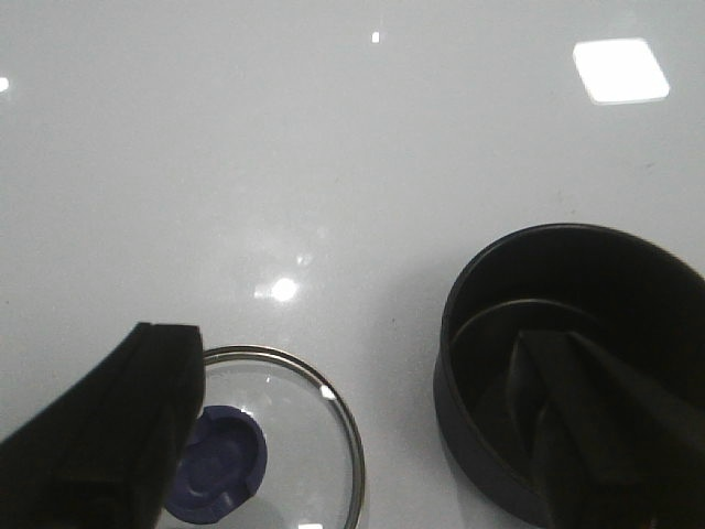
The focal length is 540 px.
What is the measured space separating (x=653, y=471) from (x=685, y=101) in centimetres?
55.1

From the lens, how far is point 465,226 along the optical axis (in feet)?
1.450

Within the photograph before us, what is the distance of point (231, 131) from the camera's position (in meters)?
0.502

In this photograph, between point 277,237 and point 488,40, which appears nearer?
point 277,237

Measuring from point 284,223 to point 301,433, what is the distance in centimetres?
16.9

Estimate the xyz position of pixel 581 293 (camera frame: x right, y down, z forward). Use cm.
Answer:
(15.9, 3.7, 37.8)

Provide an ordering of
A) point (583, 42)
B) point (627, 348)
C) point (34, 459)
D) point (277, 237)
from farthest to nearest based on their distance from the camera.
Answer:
1. point (583, 42)
2. point (277, 237)
3. point (627, 348)
4. point (34, 459)

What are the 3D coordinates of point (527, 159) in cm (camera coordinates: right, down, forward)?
(15.5, -7.2, 48.2)

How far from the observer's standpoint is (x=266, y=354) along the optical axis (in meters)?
0.382

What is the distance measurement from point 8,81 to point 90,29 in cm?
10.1

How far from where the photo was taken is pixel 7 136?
0.499 m

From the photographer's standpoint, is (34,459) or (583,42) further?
(583,42)

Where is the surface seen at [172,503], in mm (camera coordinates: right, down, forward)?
(-95, 138, 286)

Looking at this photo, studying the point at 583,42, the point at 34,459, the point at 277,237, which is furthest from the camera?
the point at 583,42

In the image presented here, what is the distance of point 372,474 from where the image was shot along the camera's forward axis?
13.41 inches

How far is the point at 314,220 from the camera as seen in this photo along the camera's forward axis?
0.446m

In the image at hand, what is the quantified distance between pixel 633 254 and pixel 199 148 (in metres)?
0.360

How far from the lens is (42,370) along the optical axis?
0.378m

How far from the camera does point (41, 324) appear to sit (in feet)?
1.301

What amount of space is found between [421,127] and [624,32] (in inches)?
10.25

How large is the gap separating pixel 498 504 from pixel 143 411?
0.301 metres

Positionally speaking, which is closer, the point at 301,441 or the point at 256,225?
the point at 301,441

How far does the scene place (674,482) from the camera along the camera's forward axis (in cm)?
6.9
